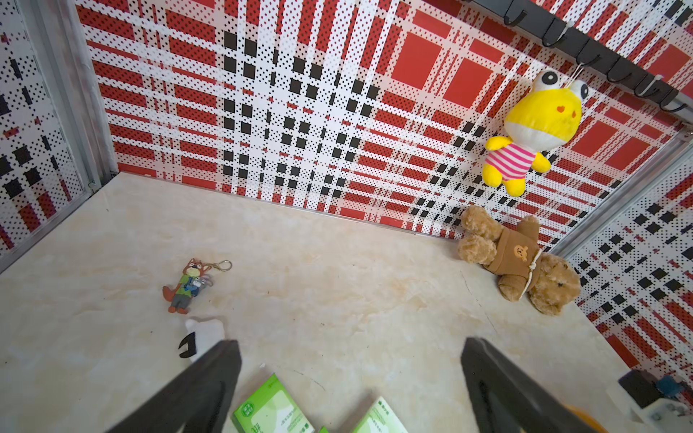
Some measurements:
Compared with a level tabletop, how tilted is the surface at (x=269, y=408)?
around 1°
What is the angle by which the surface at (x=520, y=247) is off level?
around 31°
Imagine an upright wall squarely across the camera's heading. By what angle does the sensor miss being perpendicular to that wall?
around 55°
